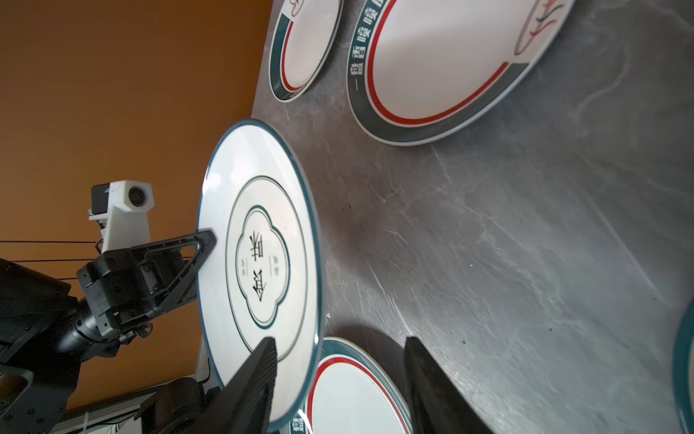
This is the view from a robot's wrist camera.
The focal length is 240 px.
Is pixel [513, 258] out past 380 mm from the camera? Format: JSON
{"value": false}
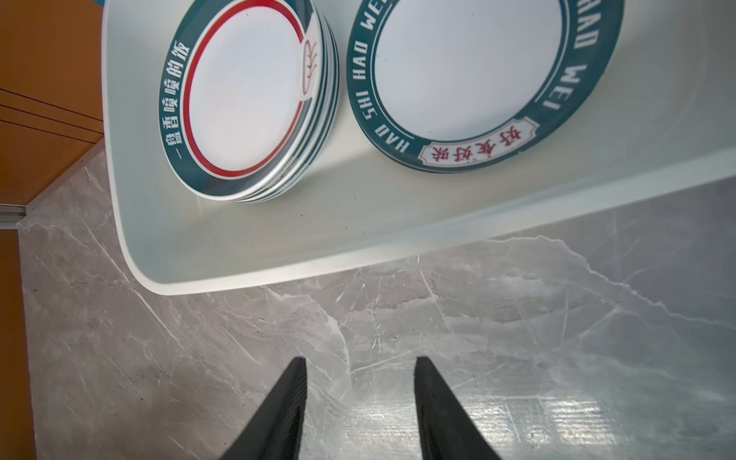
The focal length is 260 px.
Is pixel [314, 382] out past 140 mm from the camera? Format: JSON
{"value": true}
